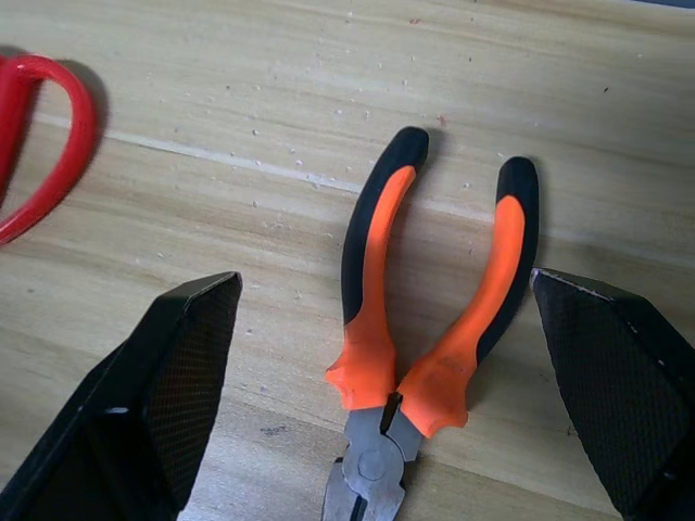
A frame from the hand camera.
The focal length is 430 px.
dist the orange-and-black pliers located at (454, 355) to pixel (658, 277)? approx. 7.4 centimeters
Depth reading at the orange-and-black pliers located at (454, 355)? approx. 12.5 centimeters
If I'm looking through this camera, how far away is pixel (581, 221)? approx. 14.3 centimeters
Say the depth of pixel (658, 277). approx. 13.6 centimeters
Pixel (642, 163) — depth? approx. 14.7 centimeters
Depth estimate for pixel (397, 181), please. approx. 13.8 centimeters
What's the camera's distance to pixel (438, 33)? approx. 16.8 centimeters
